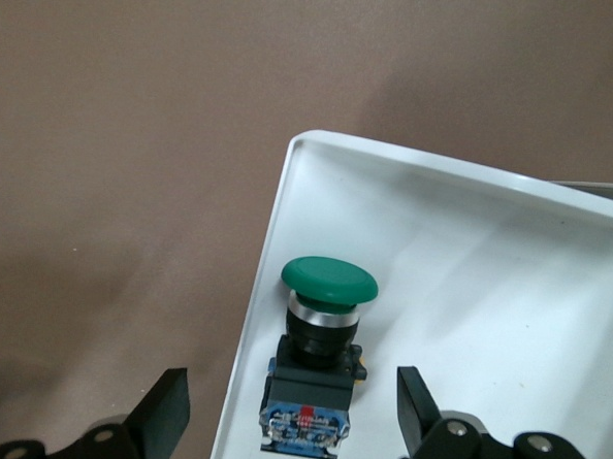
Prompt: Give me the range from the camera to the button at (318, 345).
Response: 153 millimeters

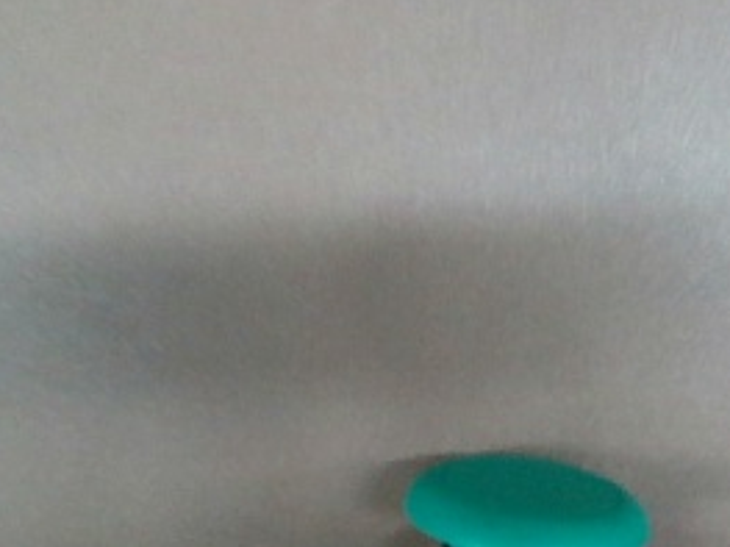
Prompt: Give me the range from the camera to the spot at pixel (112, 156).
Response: 194 millimeters

